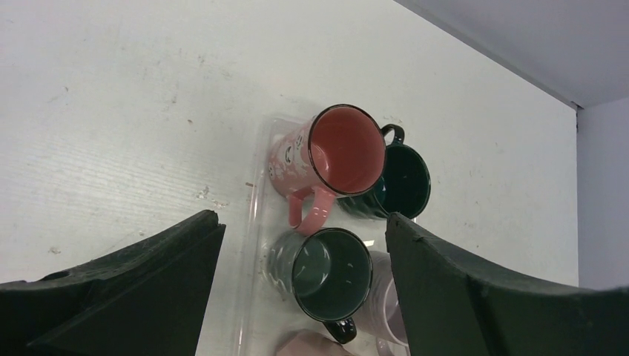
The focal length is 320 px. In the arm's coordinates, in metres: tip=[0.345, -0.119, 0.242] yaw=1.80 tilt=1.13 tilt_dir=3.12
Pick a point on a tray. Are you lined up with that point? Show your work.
Tray: at (271, 317)
Going straight down, the gripper lands at: (212, 230)
Error right in the picture ≈ 0.072 m
Error up in the picture ≈ -0.097 m
Picture right, in the arm's axes = (cos(yaw), sin(yaw)) = (cos(1.80), sin(1.80)) = (-0.227, 0.974)
Picture up, in the arm's axes = (-sin(yaw), cos(yaw)) = (-0.974, -0.227)
Move = error right * picture right + error up * picture up = 0.072 * (-0.227, 0.974) + (-0.097) * (-0.974, -0.227) = (0.078, 0.092) m
Target = tip + move = (0.345, -0.119) + (0.078, 0.092) = (0.423, -0.027) m
Length of the move = sqrt(0.078^2 + 0.092^2) = 0.121 m
Lined up (within 0.02 m)? 0.121 >= 0.02, so no
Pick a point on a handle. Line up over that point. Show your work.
Handle: at (306, 226)
Going straight down, the gripper lands at: (212, 230)
Error right in the picture ≈ 0.065 m
Error up in the picture ≈ 0.002 m
Picture right, in the arm's axes = (cos(yaw), sin(yaw)) = (cos(1.80), sin(1.80)) = (-0.227, 0.974)
Picture up, in the arm's axes = (-sin(yaw), cos(yaw)) = (-0.974, -0.227)
Move = error right * picture right + error up * picture up = 0.065 * (-0.227, 0.974) + 0.002 * (-0.974, -0.227) = (-0.017, 0.063) m
Target = tip + move = (0.345, -0.119) + (-0.017, 0.063) = (0.328, -0.056) m
Length of the move = sqrt((-0.017)^2 + 0.063^2) = 0.065 m
Lined up to begin with (within 0.02 m)? 0.065 >= 0.02, so no
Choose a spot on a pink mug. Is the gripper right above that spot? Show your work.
Pink mug: at (326, 159)
Going straight down, the gripper lands at: (212, 230)
Error right in the picture ≈ 0.131 m
Error up in the picture ≈ 0.092 m
Picture right, in the arm's axes = (cos(yaw), sin(yaw)) = (cos(1.80), sin(1.80)) = (-0.227, 0.974)
Picture up, in the arm's axes = (-sin(yaw), cos(yaw)) = (-0.974, -0.227)
Move = error right * picture right + error up * picture up = 0.131 * (-0.227, 0.974) + 0.092 * (-0.974, -0.227) = (-0.119, 0.107) m
Target = tip + move = (0.345, -0.119) + (-0.119, 0.107) = (0.226, -0.012) m
Length of the move = sqrt((-0.119)^2 + 0.107^2) = 0.160 m
Lined up (within 0.02 m)? 0.160 >= 0.02, so no
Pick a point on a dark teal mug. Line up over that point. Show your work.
Dark teal mug: at (398, 194)
Going straight down, the gripper lands at: (212, 230)
Error right in the picture ≈ 0.222 m
Error up in the picture ≈ 0.049 m
Picture right, in the arm's axes = (cos(yaw), sin(yaw)) = (cos(1.80), sin(1.80)) = (-0.227, 0.974)
Picture up, in the arm's axes = (-sin(yaw), cos(yaw)) = (-0.974, -0.227)
Move = error right * picture right + error up * picture up = 0.222 * (-0.227, 0.974) + 0.049 * (-0.974, -0.227) = (-0.098, 0.205) m
Target = tip + move = (0.345, -0.119) + (-0.098, 0.205) = (0.247, 0.086) m
Length of the move = sqrt((-0.098)^2 + 0.205^2) = 0.227 m
Lined up to begin with (within 0.02 m)? 0.227 >= 0.02, so no
